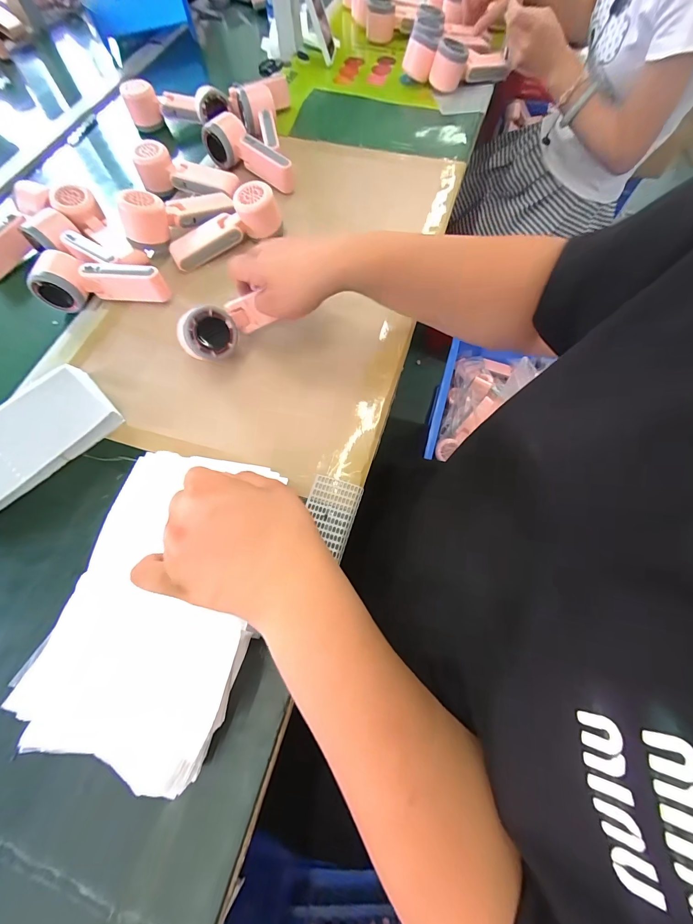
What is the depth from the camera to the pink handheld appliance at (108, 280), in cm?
44.9
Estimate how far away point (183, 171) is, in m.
0.514
